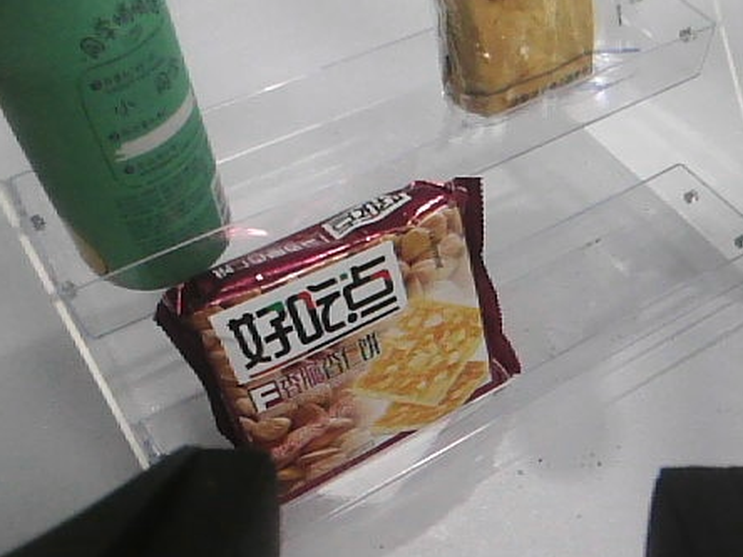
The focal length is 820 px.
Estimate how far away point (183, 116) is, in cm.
31.1
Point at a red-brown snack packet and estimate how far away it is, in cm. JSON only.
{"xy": [338, 337], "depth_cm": 35.0}
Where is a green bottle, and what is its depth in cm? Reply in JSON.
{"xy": [71, 39], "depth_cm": 26.5}
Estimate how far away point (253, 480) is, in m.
0.105
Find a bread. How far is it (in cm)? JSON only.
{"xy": [517, 39], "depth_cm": 39.1}
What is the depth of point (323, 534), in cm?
39.6
